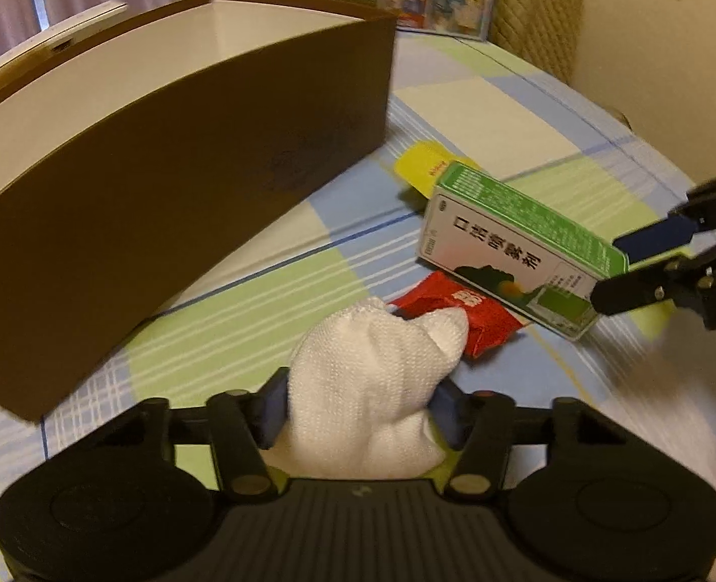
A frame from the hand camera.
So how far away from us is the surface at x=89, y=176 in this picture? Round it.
Approx. 12 cm
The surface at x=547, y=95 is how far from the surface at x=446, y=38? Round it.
Approx. 22 cm
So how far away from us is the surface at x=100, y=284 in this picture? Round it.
Approx. 16 cm
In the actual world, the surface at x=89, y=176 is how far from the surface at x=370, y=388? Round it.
Approx. 14 cm
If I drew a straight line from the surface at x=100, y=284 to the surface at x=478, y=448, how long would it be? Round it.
Approx. 18 cm
